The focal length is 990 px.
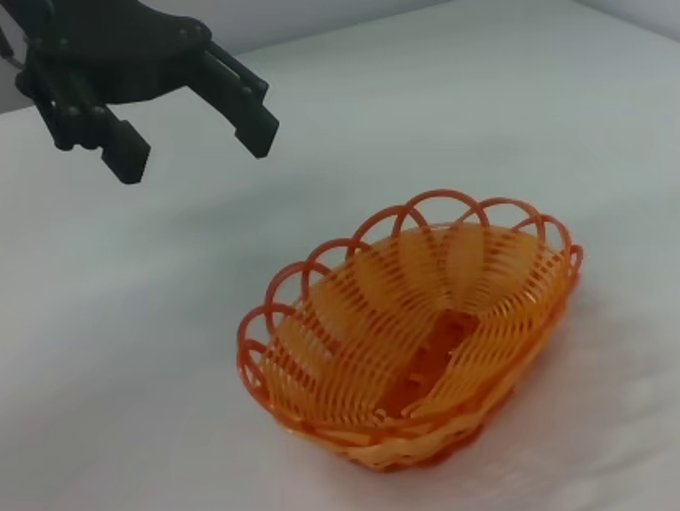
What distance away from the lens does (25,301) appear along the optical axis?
21.82 inches

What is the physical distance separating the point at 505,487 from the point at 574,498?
25 millimetres

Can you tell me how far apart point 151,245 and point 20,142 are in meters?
0.25

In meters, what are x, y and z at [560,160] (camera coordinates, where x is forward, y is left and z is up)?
(0.601, -0.135, 0.058)

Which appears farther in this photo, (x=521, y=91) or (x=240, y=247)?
(x=521, y=91)

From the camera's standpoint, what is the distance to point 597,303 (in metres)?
0.47

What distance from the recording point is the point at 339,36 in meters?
0.89

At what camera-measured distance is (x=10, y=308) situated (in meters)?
0.55

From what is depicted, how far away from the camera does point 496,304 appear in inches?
18.16

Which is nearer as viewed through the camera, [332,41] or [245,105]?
[245,105]

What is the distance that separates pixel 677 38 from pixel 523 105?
163mm

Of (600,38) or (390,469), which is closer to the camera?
(390,469)

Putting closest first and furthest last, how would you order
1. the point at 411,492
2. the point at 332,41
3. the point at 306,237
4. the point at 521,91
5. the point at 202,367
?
the point at 411,492 < the point at 202,367 < the point at 306,237 < the point at 521,91 < the point at 332,41

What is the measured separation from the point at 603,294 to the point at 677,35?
0.37 metres

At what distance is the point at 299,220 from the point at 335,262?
0.188ft

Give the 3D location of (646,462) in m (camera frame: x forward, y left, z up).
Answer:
(0.373, -0.114, -0.077)

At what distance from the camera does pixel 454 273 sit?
18.62 inches

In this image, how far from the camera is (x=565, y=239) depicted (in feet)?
1.49

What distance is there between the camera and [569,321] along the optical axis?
45.7cm

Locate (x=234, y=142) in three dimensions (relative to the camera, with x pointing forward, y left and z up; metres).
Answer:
(0.710, 0.076, 0.081)

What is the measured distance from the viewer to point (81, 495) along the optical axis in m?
0.41

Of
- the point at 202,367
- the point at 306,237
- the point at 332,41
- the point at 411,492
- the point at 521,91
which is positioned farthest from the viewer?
the point at 332,41

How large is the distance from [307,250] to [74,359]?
0.14 meters
